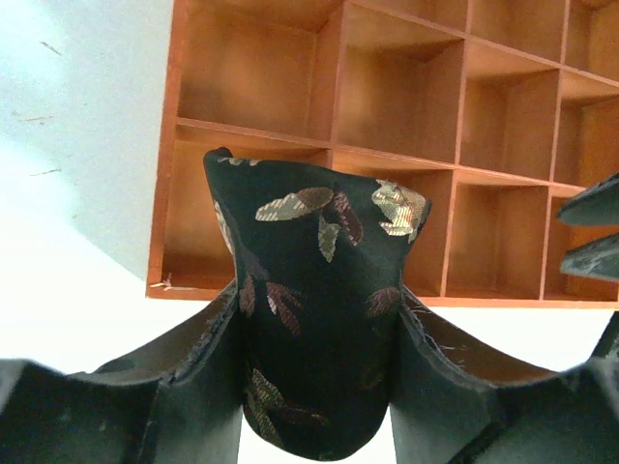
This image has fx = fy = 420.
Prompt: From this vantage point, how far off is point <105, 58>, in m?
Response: 0.237

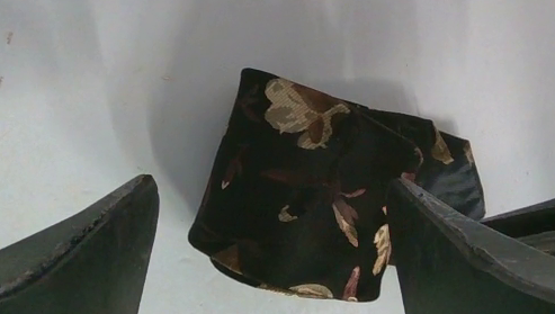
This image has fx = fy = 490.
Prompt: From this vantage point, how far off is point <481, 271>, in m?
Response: 0.083

